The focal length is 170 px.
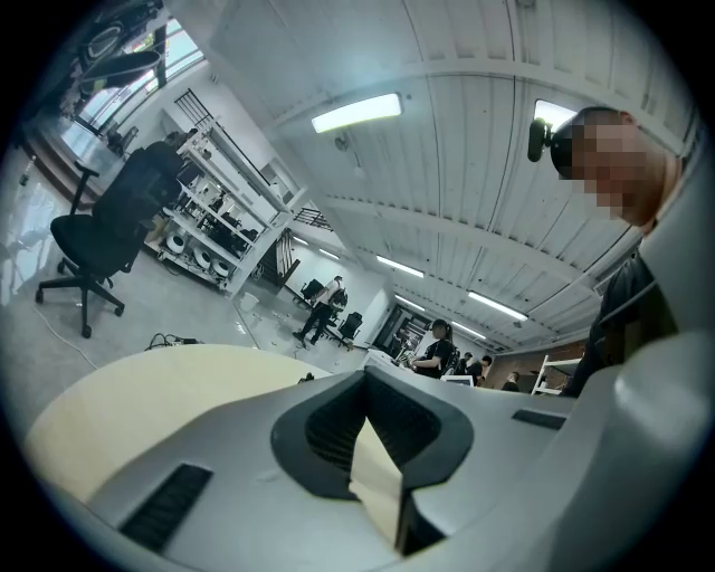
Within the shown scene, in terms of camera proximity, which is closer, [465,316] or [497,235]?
[497,235]

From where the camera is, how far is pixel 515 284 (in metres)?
2.361

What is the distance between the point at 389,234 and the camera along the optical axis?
3567mm

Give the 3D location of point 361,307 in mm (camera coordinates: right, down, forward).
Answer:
(23, 710, 4746)

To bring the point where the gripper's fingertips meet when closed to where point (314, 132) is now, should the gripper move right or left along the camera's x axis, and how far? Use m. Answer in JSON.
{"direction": "left", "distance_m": 0.718}

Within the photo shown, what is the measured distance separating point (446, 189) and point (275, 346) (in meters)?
3.199

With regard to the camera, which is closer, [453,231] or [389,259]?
[453,231]

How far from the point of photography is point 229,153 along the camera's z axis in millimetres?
1747

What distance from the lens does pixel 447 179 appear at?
1710mm

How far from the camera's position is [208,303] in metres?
1.888

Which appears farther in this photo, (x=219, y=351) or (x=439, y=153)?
(x=439, y=153)

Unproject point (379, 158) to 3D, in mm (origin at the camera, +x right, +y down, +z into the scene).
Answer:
(253, -1701, 1984)

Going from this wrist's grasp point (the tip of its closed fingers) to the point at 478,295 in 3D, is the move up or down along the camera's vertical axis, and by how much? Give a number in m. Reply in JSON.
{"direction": "down", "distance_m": 0.184}

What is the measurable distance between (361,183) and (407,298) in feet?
11.532

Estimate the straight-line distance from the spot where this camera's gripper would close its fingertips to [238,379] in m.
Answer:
0.364

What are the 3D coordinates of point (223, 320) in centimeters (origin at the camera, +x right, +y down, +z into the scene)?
(-183.3, 50.1, 187.6)

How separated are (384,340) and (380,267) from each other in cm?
213.6

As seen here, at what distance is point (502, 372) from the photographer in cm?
392.2

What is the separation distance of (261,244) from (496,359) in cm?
750.5

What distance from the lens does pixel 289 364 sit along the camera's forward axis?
51.2cm

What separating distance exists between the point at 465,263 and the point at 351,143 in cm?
272.9

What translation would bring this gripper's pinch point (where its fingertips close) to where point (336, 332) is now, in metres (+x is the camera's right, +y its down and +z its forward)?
(-0.723, 1.440, 4.819)

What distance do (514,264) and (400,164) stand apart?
7.323ft

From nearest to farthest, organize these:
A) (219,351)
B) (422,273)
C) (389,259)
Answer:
(219,351), (422,273), (389,259)

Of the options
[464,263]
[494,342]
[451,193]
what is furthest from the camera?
[494,342]

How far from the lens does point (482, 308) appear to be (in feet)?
12.205

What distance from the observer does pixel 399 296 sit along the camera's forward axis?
5.037 m
